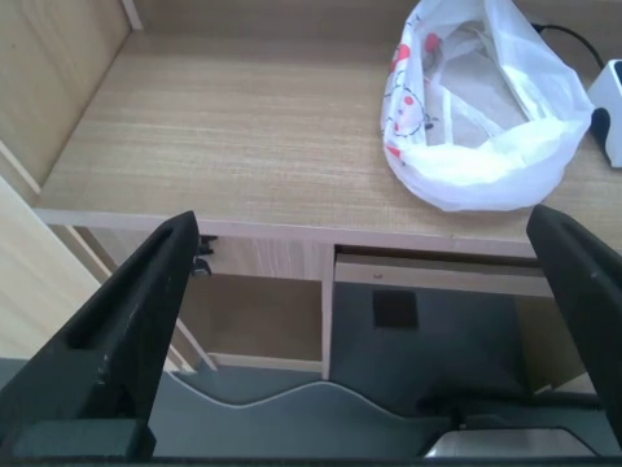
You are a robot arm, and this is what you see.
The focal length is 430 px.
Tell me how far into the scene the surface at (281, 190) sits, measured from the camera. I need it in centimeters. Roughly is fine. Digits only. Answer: 46
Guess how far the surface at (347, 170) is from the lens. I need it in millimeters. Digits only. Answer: 474
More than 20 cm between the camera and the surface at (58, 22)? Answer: yep
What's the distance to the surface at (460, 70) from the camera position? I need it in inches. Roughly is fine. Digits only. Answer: 22
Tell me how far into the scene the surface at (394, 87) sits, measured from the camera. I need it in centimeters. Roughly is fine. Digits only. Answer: 47
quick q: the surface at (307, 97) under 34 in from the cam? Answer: yep
